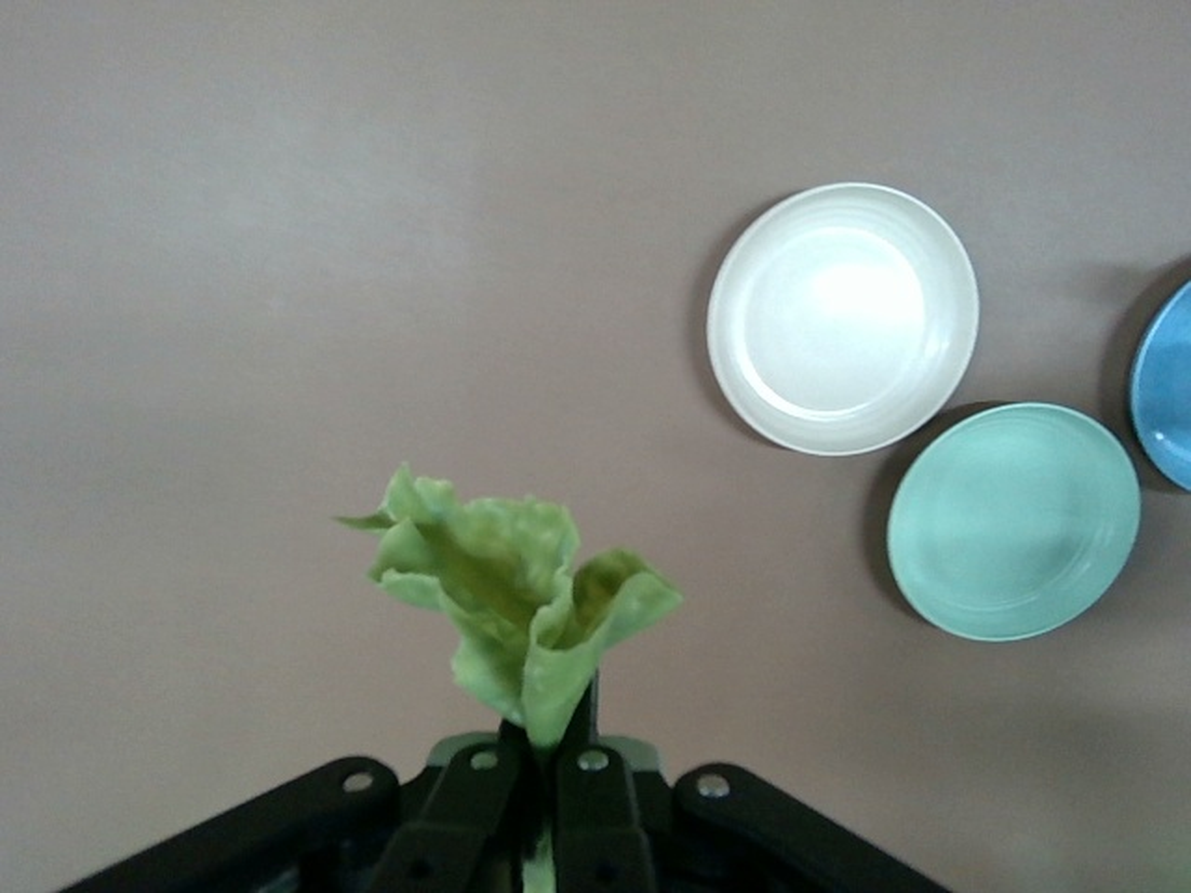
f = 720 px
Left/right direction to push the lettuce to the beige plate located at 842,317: right.
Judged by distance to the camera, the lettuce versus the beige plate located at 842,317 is closer.
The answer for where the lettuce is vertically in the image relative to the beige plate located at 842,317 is down.
